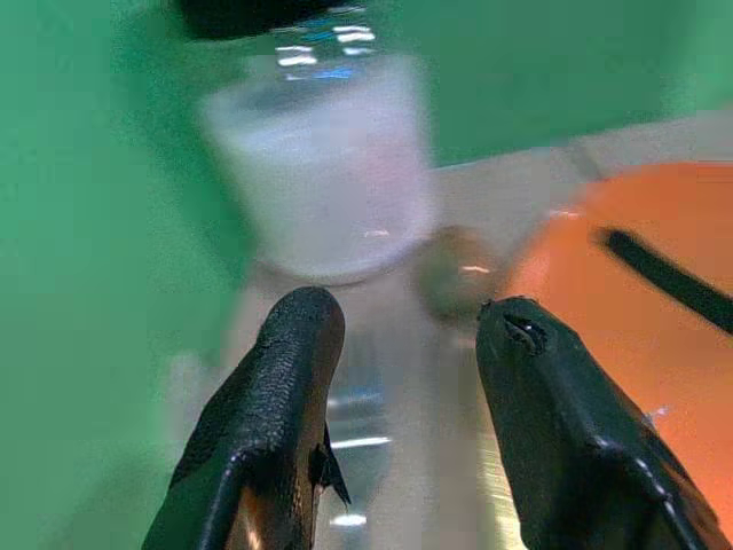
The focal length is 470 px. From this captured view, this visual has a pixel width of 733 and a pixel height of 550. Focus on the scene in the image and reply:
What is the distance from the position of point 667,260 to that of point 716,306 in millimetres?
32

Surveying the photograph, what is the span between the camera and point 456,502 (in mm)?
182

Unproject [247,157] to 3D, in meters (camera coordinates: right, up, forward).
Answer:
(-0.058, 0.055, 0.219)

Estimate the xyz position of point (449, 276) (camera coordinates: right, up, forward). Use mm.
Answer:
(45, -1, 266)

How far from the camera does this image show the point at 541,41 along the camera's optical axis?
0.906 feet

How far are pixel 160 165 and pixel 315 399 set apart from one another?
6.95 inches

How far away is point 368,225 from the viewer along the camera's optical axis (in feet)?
0.795

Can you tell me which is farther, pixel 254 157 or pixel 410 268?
pixel 410 268

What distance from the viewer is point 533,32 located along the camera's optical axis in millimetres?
273

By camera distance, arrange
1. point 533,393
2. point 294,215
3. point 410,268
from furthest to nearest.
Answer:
point 410,268 > point 294,215 > point 533,393

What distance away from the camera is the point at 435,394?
0.219 meters

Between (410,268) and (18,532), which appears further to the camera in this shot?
(410,268)

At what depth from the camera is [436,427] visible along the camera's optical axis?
20.7 cm

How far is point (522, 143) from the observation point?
0.319 m

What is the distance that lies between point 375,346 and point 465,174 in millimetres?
157

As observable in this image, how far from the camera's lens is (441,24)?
10.57 inches

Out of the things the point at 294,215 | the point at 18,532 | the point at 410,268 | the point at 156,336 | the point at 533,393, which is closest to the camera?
the point at 533,393

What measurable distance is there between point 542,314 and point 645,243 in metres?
0.196

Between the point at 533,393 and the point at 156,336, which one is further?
the point at 156,336

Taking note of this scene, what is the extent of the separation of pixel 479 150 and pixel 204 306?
208mm

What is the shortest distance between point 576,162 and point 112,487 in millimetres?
319

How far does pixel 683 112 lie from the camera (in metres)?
0.307

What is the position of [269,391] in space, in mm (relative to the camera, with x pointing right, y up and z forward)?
(-14, -16, 66)
